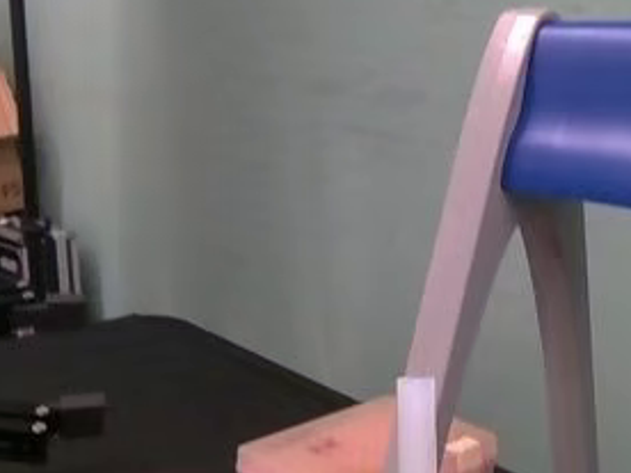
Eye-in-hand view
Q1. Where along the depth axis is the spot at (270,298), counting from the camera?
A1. 1.25 metres

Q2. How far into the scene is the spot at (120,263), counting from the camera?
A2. 1.64 metres

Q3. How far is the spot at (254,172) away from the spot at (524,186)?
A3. 0.91 metres

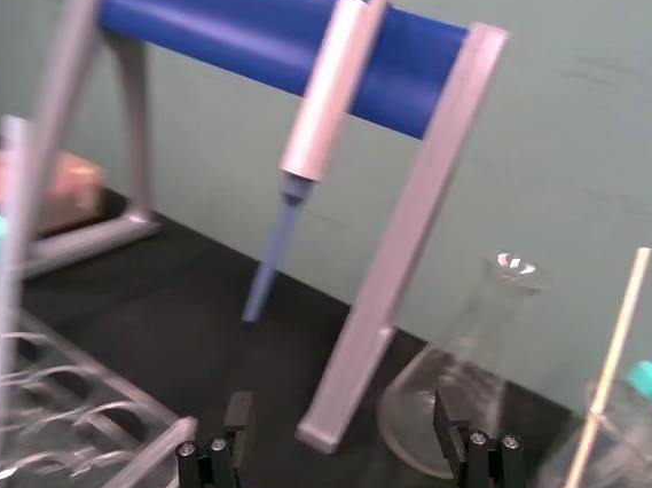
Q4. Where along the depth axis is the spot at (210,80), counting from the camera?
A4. 0.76 metres

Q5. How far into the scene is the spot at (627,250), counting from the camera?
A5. 0.59 metres

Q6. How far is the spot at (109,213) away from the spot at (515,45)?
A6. 0.53 metres

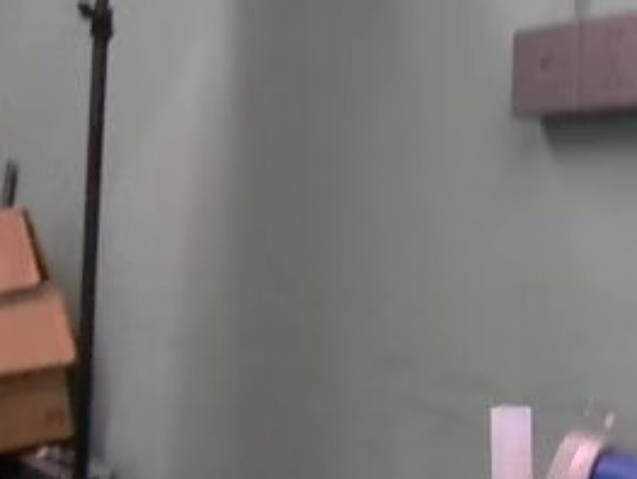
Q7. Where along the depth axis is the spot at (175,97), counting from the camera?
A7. 1.63 metres

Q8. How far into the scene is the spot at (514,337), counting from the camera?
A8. 0.97 metres

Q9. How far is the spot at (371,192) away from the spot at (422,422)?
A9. 0.29 metres

